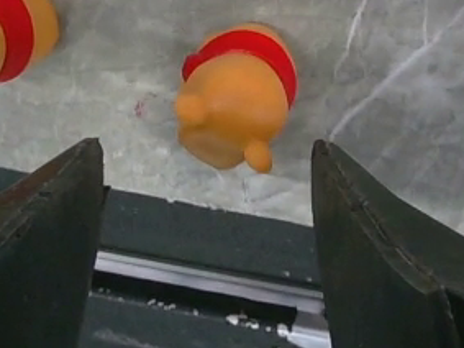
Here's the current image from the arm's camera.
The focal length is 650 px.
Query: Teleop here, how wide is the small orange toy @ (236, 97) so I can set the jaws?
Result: 2.5 cm
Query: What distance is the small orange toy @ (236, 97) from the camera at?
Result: 13.6 cm
